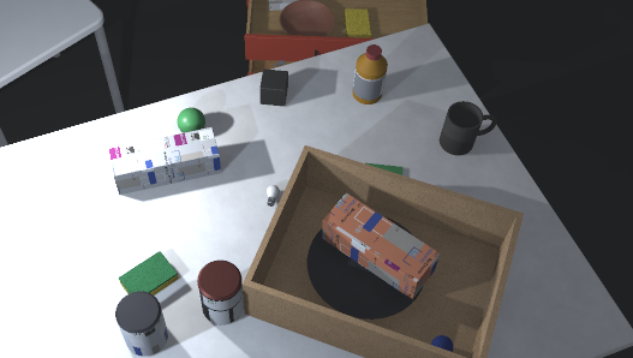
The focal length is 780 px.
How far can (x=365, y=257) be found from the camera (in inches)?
54.07

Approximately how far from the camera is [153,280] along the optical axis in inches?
53.97

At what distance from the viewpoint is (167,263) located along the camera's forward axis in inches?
54.75

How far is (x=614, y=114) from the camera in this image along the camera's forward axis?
2629 mm

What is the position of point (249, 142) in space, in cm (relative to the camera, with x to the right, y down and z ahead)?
(-13.5, -7.4, 157.6)

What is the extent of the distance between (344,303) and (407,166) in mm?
333

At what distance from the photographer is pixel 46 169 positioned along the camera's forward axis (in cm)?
151.6

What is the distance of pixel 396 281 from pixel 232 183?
38.1cm

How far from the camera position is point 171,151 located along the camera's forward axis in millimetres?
1473

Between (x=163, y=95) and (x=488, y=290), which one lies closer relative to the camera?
(x=488, y=290)

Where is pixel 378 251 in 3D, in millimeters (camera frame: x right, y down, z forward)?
(106, 124, 1345)

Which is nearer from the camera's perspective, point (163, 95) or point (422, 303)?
point (422, 303)

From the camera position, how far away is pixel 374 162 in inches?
61.56

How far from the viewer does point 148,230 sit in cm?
145.4

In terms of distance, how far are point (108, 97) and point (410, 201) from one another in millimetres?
1451

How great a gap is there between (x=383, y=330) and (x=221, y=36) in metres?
1.730

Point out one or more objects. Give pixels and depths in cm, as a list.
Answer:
- can (221, 292): 127.2 cm
- ball (191, 120): 153.5 cm
- sponge (149, 275): 137.6 cm

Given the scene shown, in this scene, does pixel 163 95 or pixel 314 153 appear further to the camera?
pixel 163 95
